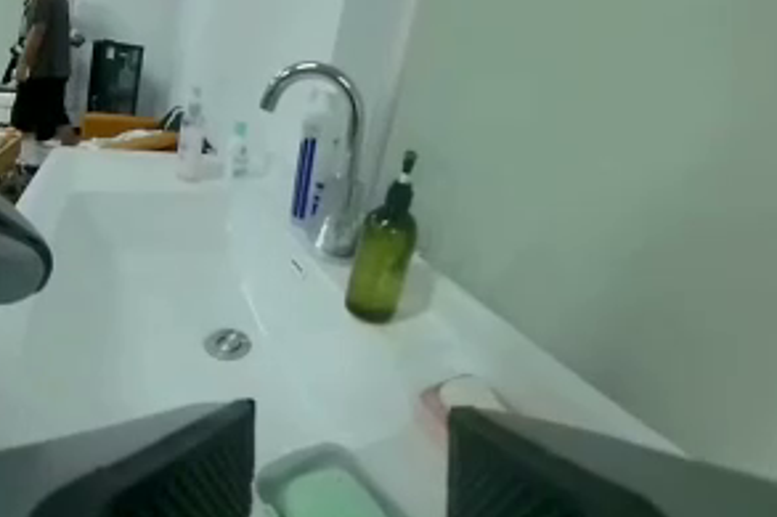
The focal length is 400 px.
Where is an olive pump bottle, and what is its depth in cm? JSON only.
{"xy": [388, 231], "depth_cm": 39.6}
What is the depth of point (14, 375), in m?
0.27
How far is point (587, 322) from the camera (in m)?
0.49
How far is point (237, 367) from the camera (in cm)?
51.5
